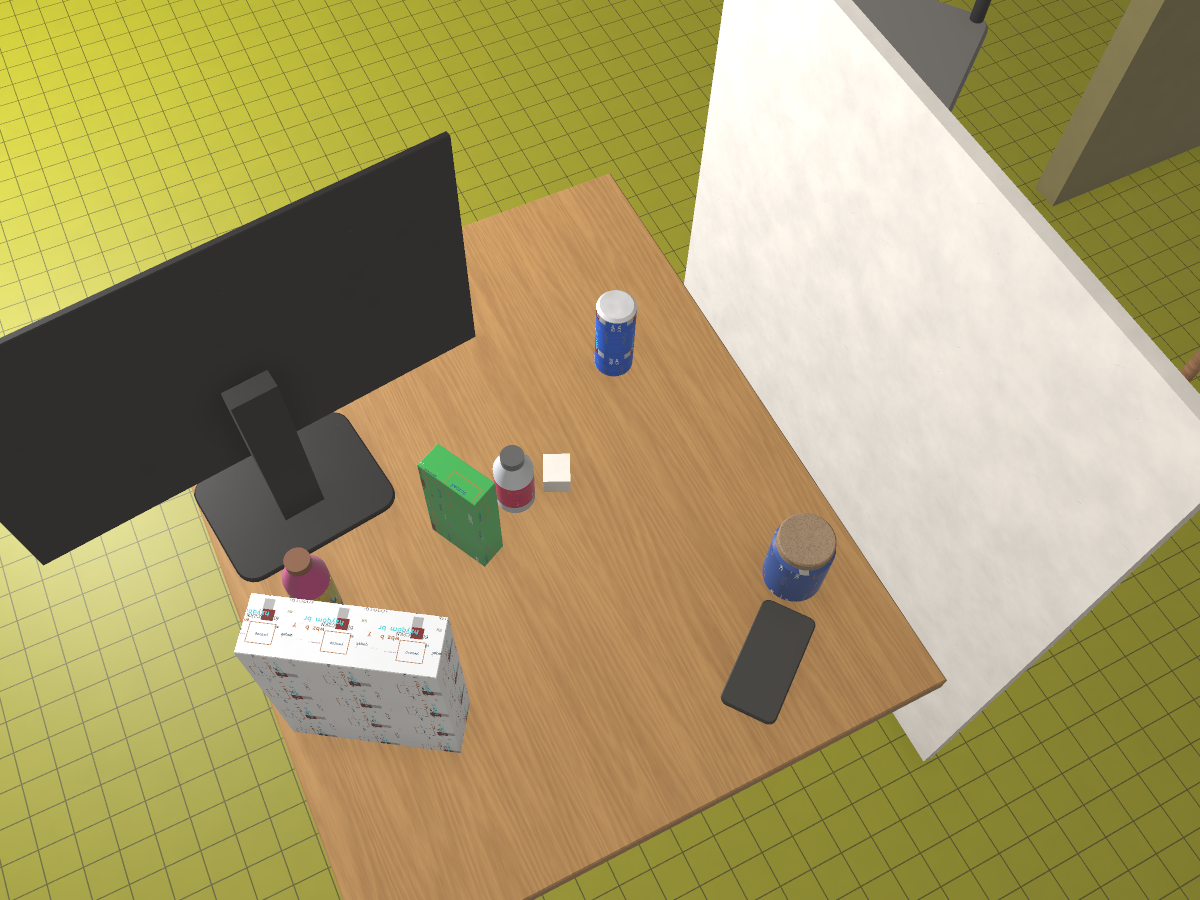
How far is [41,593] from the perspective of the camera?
83.03 inches

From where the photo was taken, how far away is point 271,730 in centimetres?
199.5

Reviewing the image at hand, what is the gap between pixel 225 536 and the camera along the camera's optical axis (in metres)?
1.440

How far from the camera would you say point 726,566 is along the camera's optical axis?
56.93 inches

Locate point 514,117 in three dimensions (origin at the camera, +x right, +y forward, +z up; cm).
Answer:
(-20.4, 272.7, 79.4)

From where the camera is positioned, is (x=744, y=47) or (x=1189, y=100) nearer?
(x=744, y=47)

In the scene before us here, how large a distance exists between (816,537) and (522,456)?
366 millimetres

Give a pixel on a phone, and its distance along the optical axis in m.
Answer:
[768, 662], 1.377 m

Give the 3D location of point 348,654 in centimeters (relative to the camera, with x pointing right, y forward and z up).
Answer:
(-24.1, 109.3, -19.6)

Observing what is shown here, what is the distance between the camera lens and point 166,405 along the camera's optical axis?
3.912ft

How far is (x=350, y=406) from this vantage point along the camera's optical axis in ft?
5.083

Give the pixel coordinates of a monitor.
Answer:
(239, 371)

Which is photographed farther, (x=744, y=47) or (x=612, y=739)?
(x=744, y=47)

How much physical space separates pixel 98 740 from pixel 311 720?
914mm

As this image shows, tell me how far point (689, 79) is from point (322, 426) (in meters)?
1.662

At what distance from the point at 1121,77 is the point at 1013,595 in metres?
1.324

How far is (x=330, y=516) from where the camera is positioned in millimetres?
1457

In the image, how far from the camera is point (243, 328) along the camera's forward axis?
117.2cm

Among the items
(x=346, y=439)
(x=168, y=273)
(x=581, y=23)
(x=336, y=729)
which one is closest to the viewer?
(x=168, y=273)
